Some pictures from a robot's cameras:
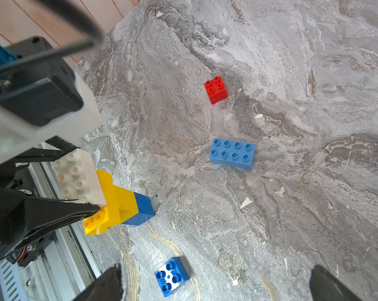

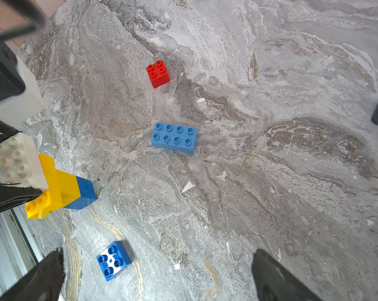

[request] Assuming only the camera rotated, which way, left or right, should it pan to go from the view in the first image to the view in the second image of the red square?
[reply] right
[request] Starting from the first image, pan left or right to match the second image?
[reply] right
